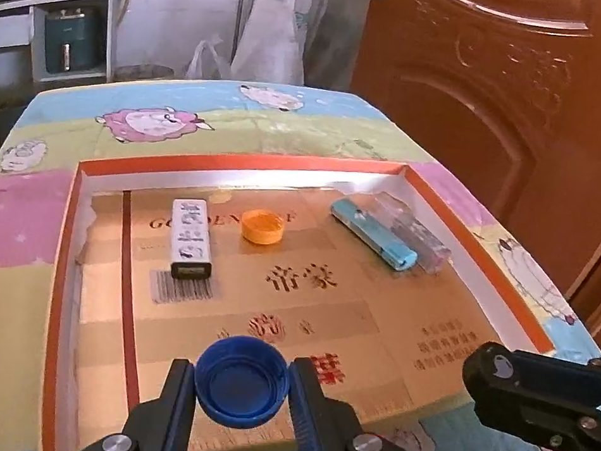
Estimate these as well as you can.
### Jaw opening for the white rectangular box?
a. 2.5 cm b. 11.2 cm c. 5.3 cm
a. 2.5 cm

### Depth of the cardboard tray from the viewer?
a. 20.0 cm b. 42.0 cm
a. 20.0 cm

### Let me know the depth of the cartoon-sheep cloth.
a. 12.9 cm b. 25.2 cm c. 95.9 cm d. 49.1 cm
b. 25.2 cm

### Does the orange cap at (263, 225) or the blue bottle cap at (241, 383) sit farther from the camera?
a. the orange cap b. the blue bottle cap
a. the orange cap

